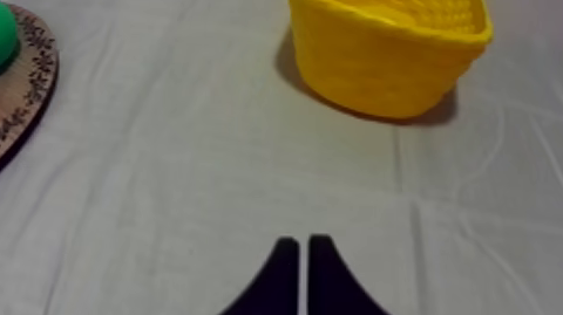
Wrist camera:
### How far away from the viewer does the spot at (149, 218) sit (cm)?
30

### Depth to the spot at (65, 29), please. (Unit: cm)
42

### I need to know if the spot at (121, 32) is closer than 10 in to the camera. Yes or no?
No.

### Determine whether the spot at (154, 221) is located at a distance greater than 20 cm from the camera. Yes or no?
Yes.

